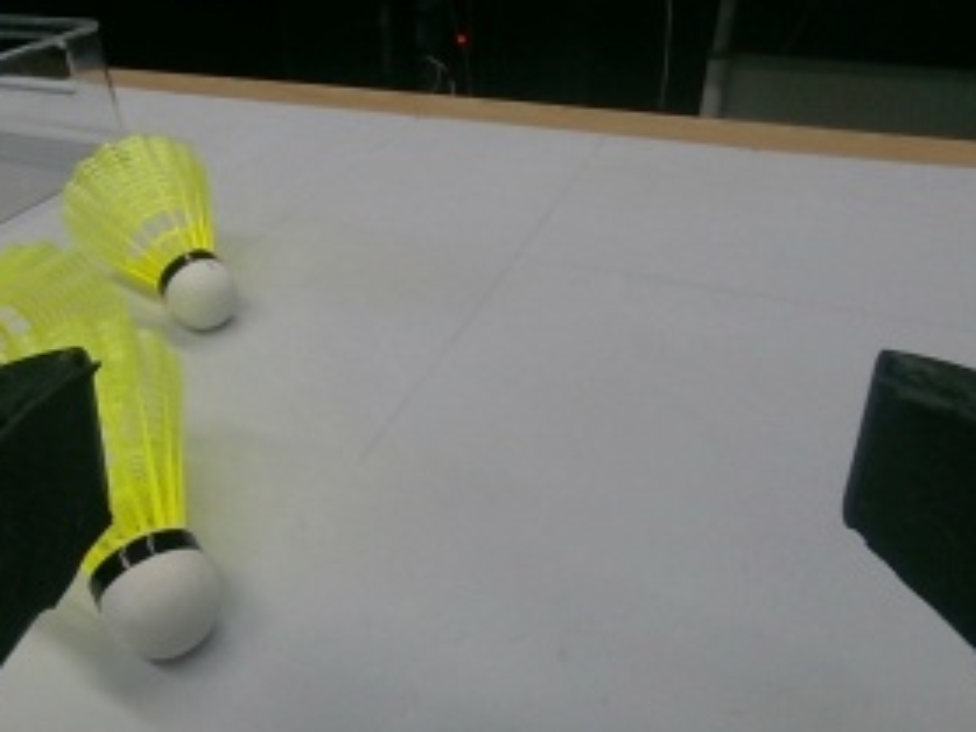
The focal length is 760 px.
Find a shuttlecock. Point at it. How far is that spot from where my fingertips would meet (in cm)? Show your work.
Where the fingertips would meet: at (471, 397), depth ≈ 11.2 cm
Shuttlecock: at (148, 565), depth ≈ 16.9 cm
Ahead = object depth - fingertip depth = 16.9 - 11.2 = 5.7 cm
Right of the fingertips ≈ -6.7 cm
Down from the fingertips ≈ 4.1 cm
Total distance = sqrt(ahead^2 + right^2 + down^2) = sqrt(5.7^2 + (-6.7)^2 + 4.1^2) = 9.7 cm
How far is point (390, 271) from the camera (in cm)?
32.2
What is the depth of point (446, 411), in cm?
24.7
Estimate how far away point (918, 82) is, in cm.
136.5
